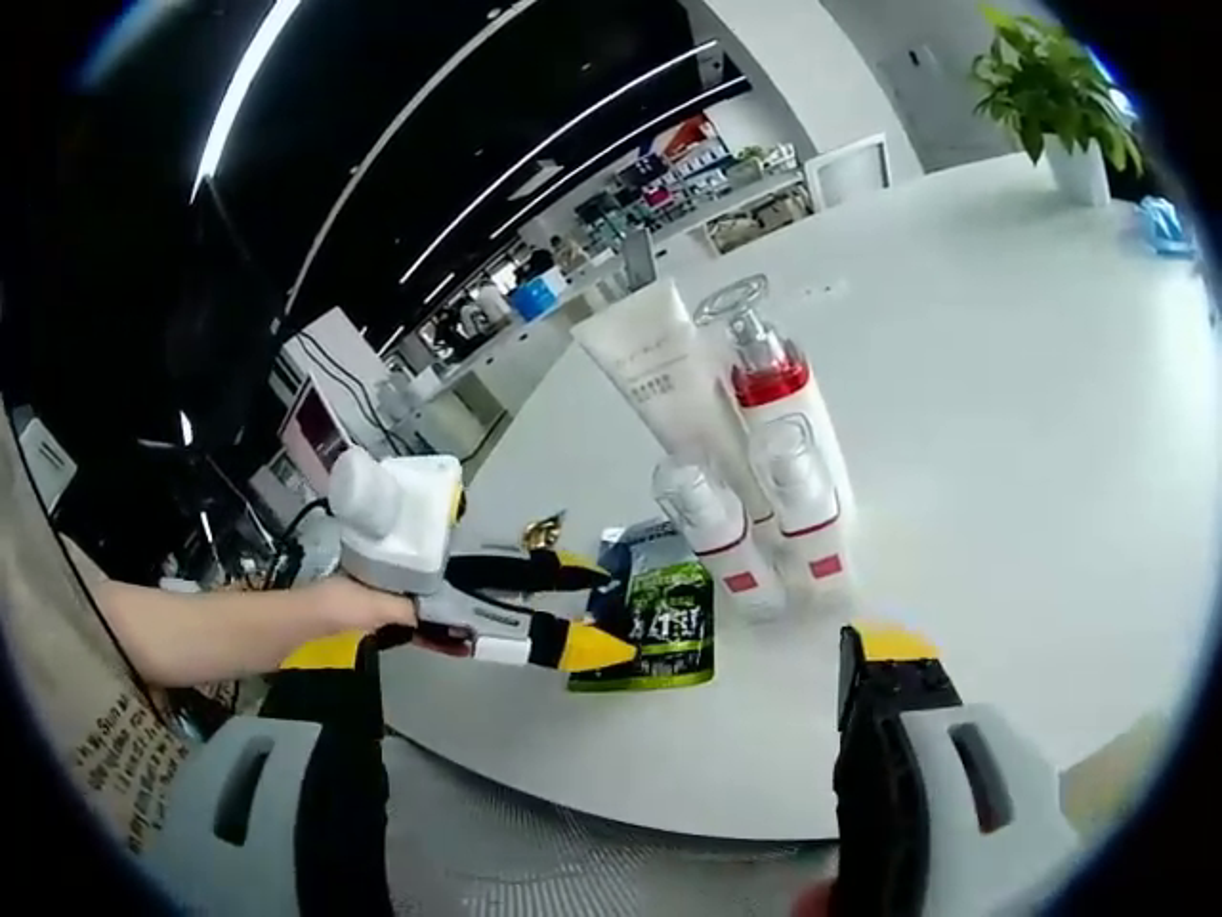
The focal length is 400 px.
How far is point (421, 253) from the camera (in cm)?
416.2
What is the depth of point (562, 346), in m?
2.76
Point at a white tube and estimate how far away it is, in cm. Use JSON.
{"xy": [642, 342], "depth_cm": 19.0}
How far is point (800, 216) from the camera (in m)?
2.81
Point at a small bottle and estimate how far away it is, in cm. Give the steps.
Pixel: (707, 511)
Edges: (695, 555), (748, 517)
Size in pixels = sqrt((748 - 695)^2 + (555 - 517)^2) = 65 px
Actual size ≈ 3.0 cm
Distance from the camera = focal length * actual size / size in pixels = 400 * 3.0 / 65 = 18.5 cm
